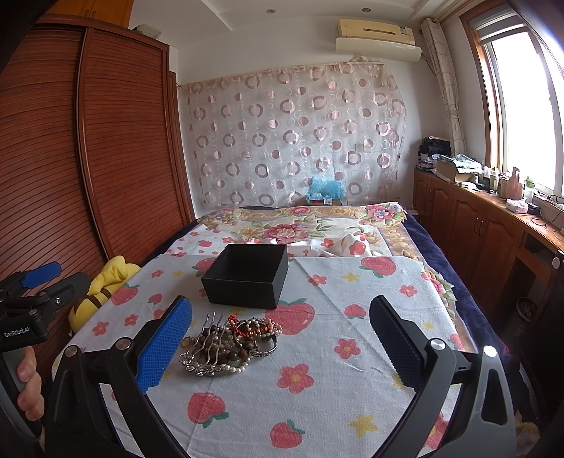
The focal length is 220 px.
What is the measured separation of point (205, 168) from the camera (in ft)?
7.301

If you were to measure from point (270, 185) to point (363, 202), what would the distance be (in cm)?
98.0

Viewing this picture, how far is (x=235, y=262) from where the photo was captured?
0.454 meters

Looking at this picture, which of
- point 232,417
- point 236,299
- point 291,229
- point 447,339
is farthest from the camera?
point 291,229

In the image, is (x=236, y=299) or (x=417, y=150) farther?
(x=417, y=150)

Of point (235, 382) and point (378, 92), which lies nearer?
point (235, 382)

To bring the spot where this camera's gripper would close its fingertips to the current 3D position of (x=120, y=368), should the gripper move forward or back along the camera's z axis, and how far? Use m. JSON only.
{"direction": "back", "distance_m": 0.081}

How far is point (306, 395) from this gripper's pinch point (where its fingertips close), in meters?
0.166

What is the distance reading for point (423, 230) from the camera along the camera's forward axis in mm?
1092

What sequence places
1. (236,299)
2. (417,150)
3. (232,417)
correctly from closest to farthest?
(232,417) < (236,299) < (417,150)

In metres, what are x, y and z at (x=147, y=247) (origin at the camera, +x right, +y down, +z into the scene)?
(-0.751, 0.056, 1.054)

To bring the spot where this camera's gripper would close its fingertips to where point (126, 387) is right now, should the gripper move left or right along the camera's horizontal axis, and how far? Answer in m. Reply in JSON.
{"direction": "left", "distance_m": 0.048}

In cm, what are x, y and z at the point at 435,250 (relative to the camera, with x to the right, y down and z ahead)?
(79.6, 6.4, 90.9)

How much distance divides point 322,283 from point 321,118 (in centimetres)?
195.1

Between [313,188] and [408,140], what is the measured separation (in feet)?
3.771

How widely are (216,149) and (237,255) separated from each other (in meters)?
2.023

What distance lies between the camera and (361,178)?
2.031 m

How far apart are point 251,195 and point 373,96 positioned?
1.661 meters

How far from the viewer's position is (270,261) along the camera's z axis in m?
0.438

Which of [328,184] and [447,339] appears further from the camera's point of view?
[328,184]

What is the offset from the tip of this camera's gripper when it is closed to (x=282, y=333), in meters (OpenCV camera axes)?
(0.001, 0.104, 0.169)

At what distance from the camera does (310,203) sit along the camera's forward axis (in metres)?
2.048

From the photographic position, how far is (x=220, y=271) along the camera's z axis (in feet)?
1.342

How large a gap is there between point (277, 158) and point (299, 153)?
0.233 meters

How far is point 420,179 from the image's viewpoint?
5.878 feet

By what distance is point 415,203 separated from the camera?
6.435 feet

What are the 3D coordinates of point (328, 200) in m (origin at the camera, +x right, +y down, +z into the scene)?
(0.449, -0.353, 2.010)
